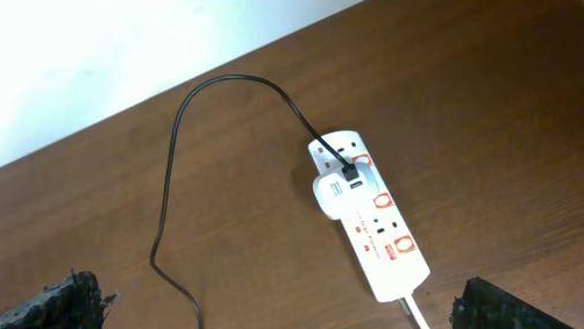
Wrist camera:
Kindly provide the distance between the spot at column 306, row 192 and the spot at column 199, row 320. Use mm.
201 mm
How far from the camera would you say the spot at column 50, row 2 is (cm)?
The camera is 39.4 cm from the spot at column 50, row 2.
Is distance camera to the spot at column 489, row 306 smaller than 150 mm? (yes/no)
Yes.
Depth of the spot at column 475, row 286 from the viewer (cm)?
Around 9.0 cm.
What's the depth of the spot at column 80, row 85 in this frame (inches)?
Roughly 19.8 in from the viewpoint.
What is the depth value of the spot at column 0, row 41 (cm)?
It's about 40.7 cm away.
